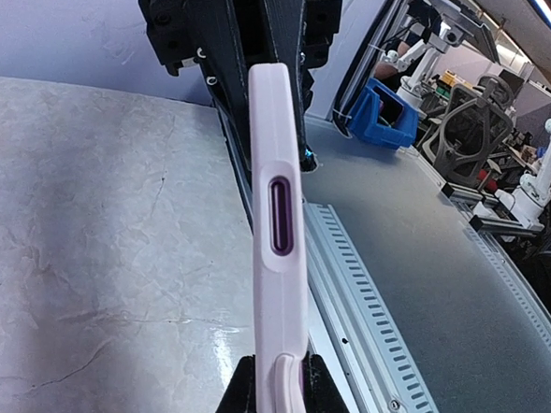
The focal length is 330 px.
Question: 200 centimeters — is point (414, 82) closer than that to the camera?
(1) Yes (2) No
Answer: (1)

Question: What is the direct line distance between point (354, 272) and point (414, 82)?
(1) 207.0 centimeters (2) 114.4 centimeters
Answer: (2)

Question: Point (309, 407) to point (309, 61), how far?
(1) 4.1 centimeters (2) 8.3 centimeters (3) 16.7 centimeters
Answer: (3)

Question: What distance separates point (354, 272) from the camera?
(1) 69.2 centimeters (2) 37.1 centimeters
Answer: (2)

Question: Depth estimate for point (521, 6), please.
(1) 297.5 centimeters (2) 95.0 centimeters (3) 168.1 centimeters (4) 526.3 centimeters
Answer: (1)

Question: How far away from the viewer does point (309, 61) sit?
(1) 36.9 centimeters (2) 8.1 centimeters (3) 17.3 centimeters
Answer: (3)

